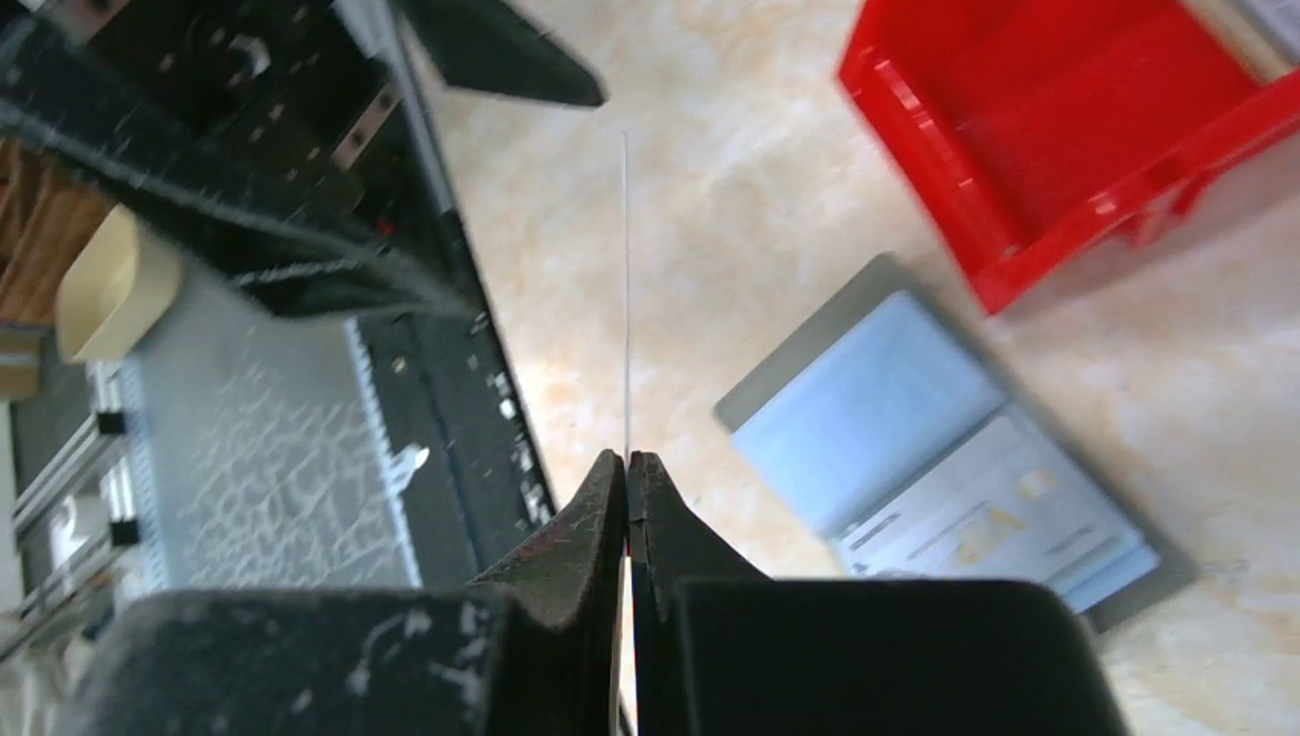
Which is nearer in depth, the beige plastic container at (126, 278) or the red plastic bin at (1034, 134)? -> red plastic bin
